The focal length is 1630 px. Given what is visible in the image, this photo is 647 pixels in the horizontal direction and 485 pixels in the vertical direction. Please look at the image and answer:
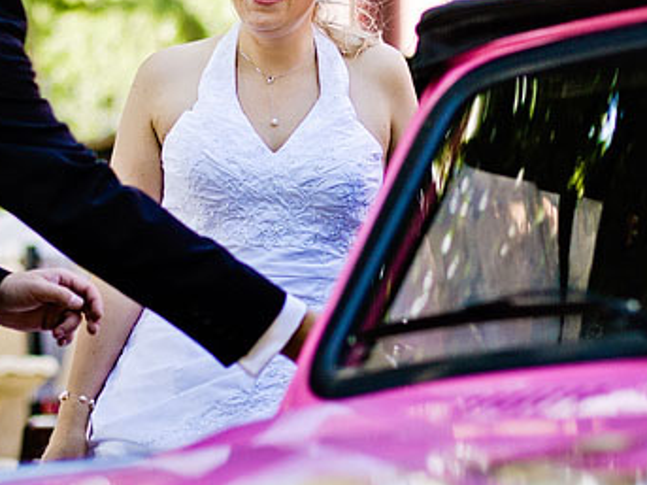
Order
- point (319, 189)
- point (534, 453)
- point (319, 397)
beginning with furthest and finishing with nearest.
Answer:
point (319, 189), point (319, 397), point (534, 453)

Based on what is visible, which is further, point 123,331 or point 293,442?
point 123,331

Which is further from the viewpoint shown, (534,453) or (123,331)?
(123,331)

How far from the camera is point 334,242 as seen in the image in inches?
155

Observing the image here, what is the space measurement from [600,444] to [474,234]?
744 mm

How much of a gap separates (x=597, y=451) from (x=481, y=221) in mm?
807

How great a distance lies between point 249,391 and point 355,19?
44.7 inches

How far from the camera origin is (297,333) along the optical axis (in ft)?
8.66

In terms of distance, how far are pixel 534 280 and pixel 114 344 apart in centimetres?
182

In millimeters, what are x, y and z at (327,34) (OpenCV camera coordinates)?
(10, -535, 4206)

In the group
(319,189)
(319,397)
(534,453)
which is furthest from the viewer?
(319,189)

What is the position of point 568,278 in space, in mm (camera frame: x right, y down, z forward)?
(352, 51, 2348)

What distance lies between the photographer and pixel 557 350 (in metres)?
2.14

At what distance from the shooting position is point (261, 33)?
13.1 feet

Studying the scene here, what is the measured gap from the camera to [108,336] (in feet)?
13.0

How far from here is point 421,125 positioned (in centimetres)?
251

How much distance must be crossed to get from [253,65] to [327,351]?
185 cm

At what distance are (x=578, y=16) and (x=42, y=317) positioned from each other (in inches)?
45.9

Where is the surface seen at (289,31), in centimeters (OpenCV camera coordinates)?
(-8, -52, 402)

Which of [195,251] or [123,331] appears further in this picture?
[123,331]

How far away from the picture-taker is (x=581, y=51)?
243 centimetres

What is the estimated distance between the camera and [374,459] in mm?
1751

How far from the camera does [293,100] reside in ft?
13.2
